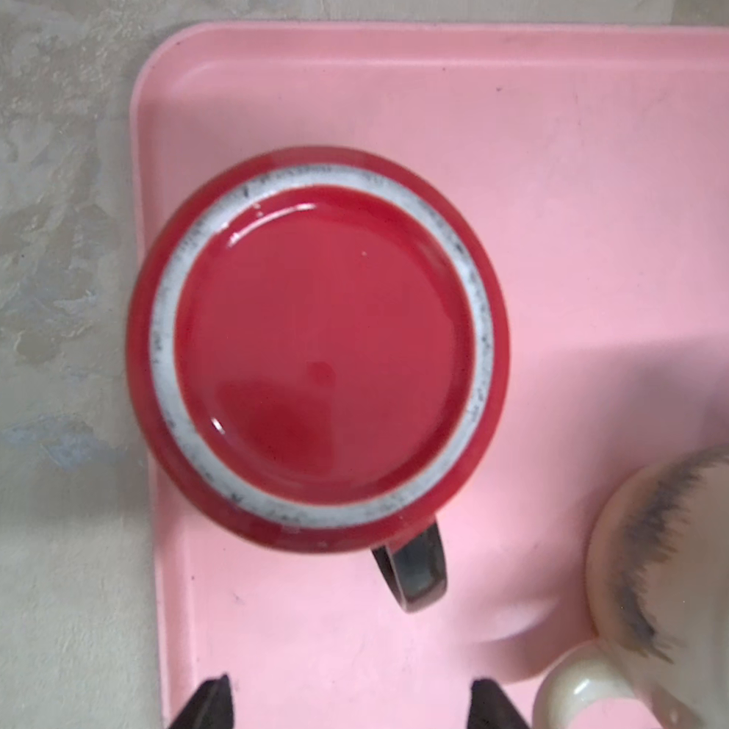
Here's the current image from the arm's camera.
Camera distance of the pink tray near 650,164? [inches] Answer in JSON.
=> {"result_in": 8.1}
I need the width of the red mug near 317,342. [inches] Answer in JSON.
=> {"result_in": 3.1}
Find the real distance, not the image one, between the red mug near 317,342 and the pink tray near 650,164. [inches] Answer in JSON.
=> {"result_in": 7.3}
